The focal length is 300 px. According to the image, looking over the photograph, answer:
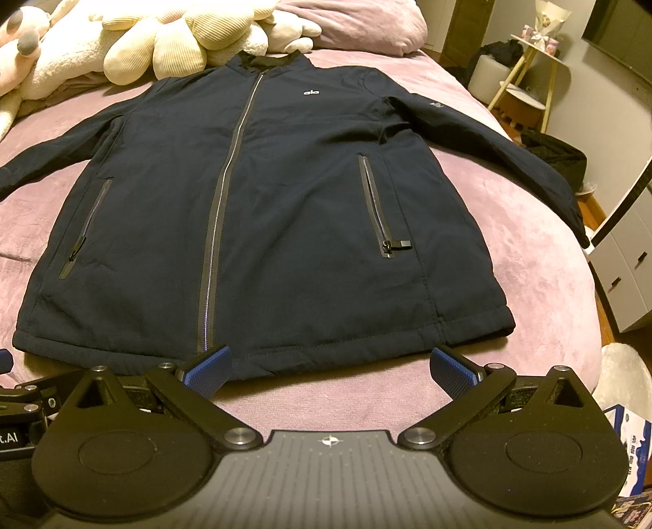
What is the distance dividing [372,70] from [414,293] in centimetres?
56.2

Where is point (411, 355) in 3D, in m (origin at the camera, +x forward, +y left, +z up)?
(0.276, -0.077, -0.076)

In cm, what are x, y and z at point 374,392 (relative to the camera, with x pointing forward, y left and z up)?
(25.7, -3.9, -10.4)

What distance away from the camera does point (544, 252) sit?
36.9 cm

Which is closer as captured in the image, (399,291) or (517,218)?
(399,291)

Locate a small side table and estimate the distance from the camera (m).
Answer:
(526,97), 1.509 m

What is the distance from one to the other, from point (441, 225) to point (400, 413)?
0.695 feet

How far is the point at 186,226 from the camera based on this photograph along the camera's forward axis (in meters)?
0.299

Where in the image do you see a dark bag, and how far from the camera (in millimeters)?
[558,158], 1328 millimeters

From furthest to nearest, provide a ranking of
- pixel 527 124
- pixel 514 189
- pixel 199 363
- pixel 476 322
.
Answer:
pixel 527 124, pixel 514 189, pixel 476 322, pixel 199 363

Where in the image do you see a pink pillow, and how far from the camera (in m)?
(358, 24), 0.705 m

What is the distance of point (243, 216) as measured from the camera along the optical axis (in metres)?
0.310

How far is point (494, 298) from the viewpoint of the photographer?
28.4 cm

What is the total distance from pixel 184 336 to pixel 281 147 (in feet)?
0.877

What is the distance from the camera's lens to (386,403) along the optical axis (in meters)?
0.252

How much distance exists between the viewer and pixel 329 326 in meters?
0.261

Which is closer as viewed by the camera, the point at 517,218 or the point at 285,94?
the point at 517,218

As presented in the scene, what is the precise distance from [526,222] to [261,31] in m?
0.763

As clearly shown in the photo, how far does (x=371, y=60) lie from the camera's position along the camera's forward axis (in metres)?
0.720

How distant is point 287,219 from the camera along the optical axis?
1.016 ft
